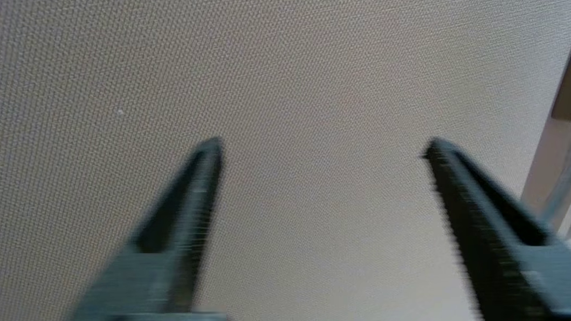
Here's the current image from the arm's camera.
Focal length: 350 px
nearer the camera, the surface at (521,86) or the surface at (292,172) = The surface at (292,172)
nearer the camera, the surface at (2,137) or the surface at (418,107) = The surface at (2,137)
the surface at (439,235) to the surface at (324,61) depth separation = 10.9 centimetres
